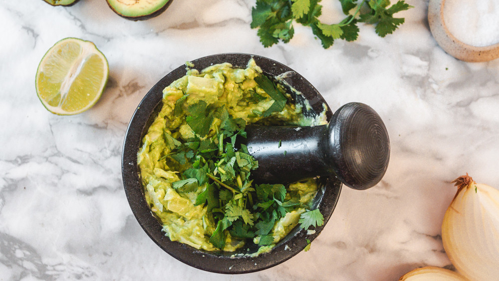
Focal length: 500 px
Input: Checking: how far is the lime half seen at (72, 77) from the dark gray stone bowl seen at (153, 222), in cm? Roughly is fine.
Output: 14 cm.
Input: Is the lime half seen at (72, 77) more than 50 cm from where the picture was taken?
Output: No.
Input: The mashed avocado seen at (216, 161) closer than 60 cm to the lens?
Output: Yes.
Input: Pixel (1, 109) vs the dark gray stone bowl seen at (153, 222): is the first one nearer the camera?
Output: No.
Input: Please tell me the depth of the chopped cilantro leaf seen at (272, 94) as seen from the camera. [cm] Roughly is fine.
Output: 34 cm.
